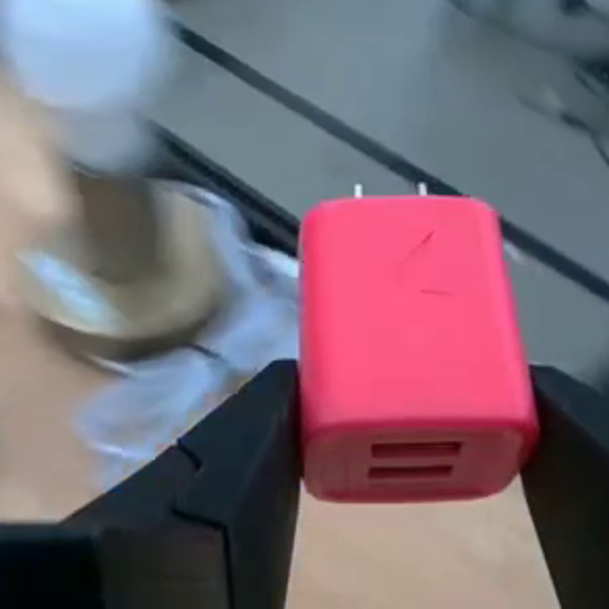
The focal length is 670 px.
(1) camera to the red charger distance pls
Use m. A rough figure will do.
Solution: ~0.08 m
(2) Grasp planning: width of the red charger? Use m. A rough figure will do.
Solution: ~0.03 m
(3) Figure out the length of the red charger. Use m. A rough figure will do.
Solution: ~0.04 m
